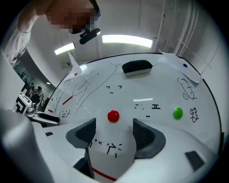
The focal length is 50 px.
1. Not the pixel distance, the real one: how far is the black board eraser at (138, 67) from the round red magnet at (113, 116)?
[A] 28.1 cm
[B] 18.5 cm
B
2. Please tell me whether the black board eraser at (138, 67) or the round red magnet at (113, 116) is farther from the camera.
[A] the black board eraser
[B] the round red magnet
A
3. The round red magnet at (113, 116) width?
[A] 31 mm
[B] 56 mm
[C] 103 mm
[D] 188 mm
A
